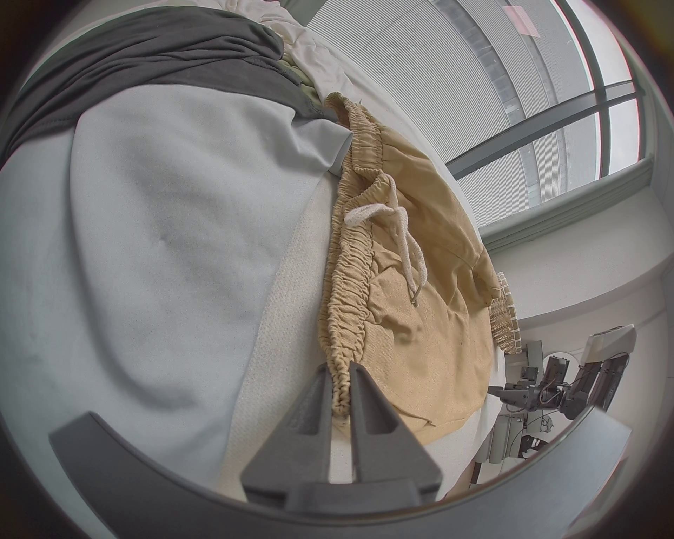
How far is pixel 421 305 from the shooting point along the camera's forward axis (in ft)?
0.579

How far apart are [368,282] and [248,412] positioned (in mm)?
98

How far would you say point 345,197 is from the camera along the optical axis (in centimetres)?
13.8

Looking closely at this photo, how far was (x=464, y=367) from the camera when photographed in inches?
8.29

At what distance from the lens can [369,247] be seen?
12.8 cm

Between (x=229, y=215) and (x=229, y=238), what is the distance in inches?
0.41

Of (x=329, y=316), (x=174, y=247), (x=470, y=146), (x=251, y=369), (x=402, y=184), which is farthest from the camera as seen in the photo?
(x=470, y=146)

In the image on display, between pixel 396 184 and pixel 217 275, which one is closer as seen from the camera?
pixel 217 275

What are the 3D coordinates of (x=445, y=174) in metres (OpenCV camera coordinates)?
(0.535, -0.463, 0.740)

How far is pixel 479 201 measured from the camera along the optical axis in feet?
4.097

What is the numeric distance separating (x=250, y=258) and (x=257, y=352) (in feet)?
0.144

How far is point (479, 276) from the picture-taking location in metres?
0.255

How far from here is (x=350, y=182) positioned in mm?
144

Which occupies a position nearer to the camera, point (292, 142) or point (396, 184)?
point (292, 142)

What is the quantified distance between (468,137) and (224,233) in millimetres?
1590

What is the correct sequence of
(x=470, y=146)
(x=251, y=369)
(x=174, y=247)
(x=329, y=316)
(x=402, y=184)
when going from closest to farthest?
(x=174, y=247) < (x=251, y=369) < (x=329, y=316) < (x=402, y=184) < (x=470, y=146)

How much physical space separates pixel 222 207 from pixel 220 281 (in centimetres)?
3.1

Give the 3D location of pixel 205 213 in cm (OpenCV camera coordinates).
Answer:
(-5.2, -2.3, 6.2)

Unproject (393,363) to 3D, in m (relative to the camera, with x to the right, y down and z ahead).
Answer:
(0.040, 0.066, 0.116)

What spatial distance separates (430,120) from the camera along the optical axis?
886 millimetres

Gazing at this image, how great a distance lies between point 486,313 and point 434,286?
0.267 m

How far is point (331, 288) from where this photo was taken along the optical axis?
4.23 inches

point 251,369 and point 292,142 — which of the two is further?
point 292,142
